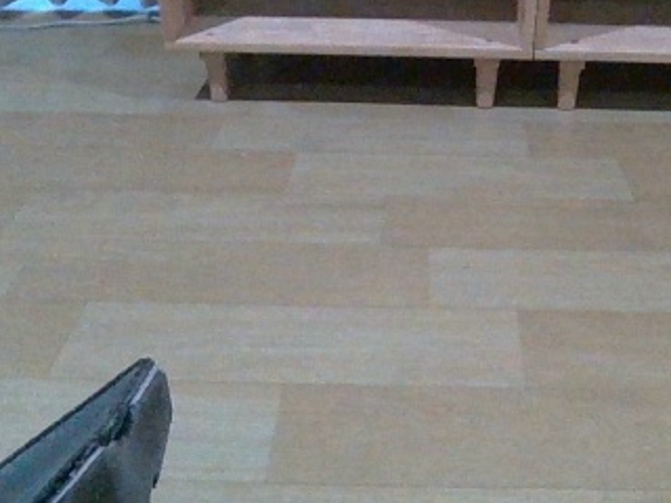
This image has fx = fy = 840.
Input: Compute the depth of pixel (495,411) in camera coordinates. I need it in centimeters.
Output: 80.9 centimeters.
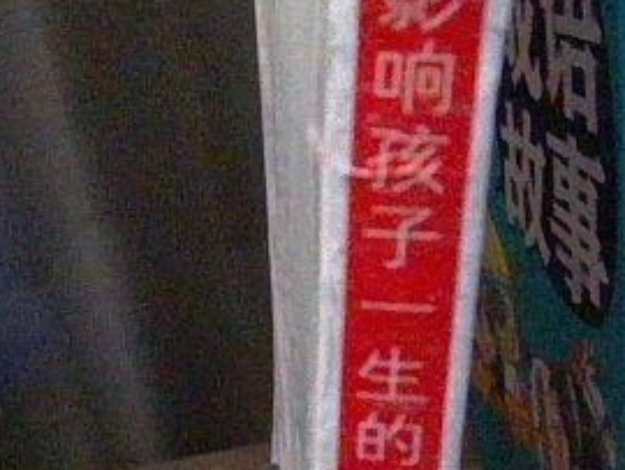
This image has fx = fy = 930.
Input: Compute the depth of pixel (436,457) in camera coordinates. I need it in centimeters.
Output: 6.2 centimeters.
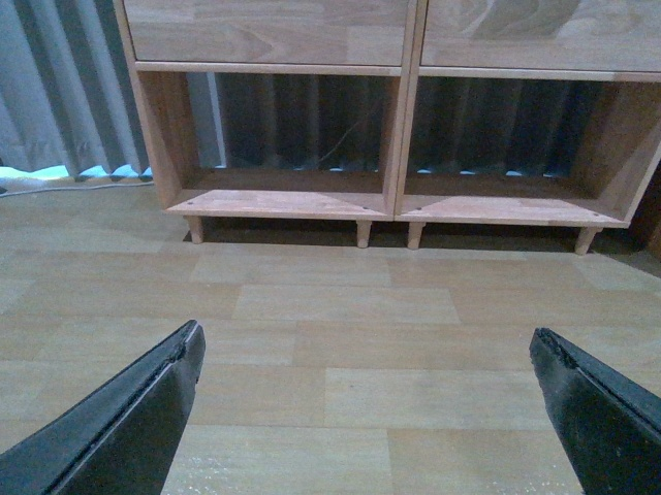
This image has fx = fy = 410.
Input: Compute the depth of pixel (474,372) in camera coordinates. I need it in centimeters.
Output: 76.5 centimeters.
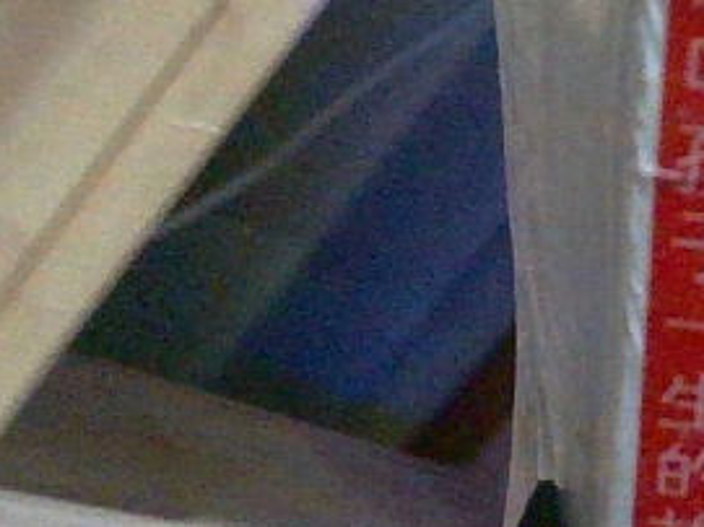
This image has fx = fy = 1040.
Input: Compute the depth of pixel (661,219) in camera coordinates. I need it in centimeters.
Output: 5.6 centimeters.
